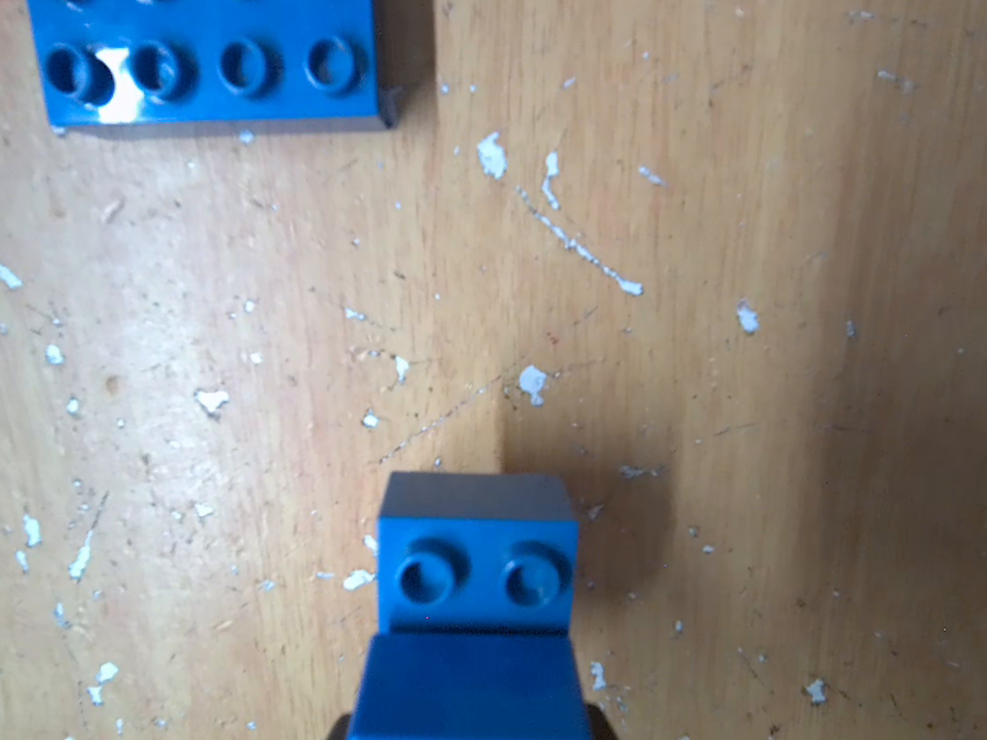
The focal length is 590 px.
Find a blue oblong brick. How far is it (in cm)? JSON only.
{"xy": [479, 580], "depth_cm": 9.2}
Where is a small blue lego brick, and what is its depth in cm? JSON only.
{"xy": [471, 707], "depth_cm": 7.8}
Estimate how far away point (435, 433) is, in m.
0.147
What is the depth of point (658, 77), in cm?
12.6
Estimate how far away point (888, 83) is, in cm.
12.6
